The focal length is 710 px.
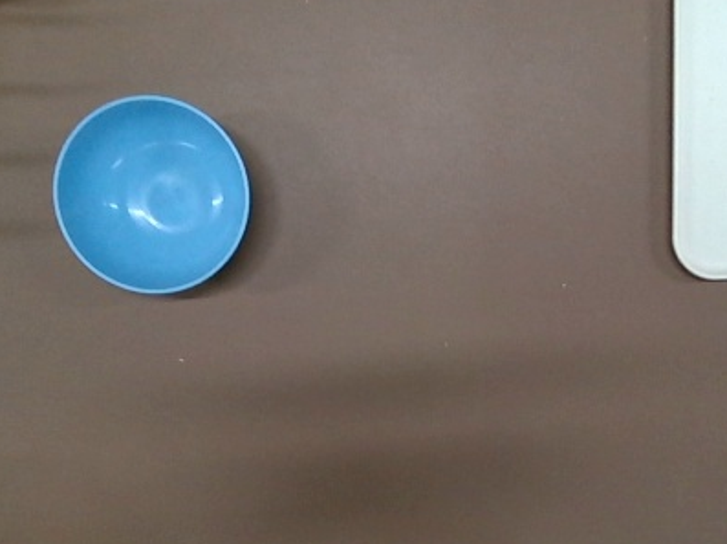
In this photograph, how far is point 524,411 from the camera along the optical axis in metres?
0.55

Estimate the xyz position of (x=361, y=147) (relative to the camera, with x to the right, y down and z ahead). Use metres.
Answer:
(-0.001, -0.092, 0.539)

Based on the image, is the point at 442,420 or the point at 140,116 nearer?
the point at 140,116

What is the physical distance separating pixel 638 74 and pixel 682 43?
4.0 cm

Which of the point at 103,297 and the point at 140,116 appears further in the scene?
the point at 103,297

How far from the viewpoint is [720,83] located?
0.53 metres

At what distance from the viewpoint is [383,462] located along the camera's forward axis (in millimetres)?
552

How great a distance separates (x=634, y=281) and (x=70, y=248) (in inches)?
16.23

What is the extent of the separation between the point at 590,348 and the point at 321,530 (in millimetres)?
257

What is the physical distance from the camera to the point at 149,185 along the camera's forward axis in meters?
0.54

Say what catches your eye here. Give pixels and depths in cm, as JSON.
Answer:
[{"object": "blue bowl", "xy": [152, 195], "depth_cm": 53.7}]

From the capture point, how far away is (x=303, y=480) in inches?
21.89

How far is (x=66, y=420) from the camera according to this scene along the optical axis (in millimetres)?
562

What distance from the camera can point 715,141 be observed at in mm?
527

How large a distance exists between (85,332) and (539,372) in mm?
353

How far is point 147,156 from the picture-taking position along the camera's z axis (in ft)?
1.73

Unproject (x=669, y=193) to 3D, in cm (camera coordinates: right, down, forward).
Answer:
(23.3, -6.0, 53.1)
